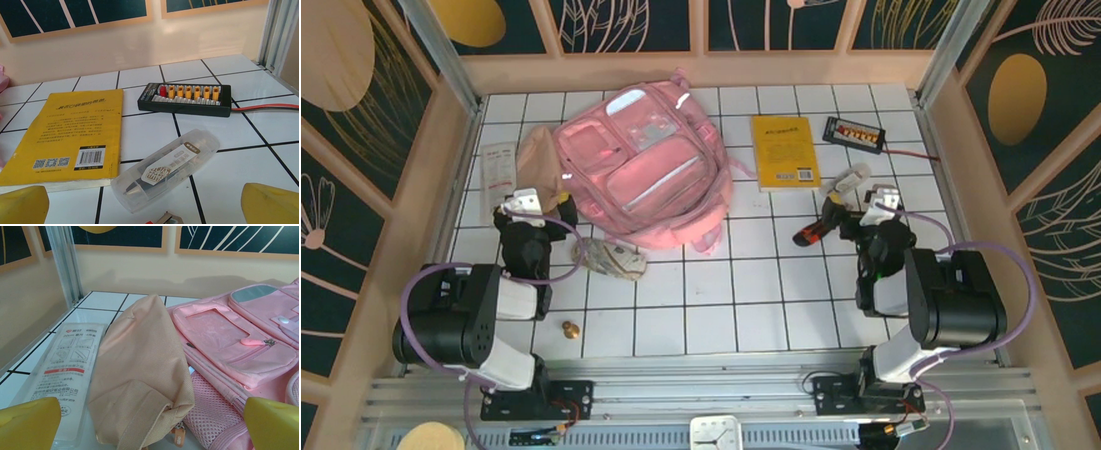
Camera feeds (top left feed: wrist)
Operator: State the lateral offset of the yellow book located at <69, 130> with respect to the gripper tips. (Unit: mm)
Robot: 106 to the left
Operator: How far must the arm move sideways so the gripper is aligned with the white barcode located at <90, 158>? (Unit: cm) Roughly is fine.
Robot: 6 to the left
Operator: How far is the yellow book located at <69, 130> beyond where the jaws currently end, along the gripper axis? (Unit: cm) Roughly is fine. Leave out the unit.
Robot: 19
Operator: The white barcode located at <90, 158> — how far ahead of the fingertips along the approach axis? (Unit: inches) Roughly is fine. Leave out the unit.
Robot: 5
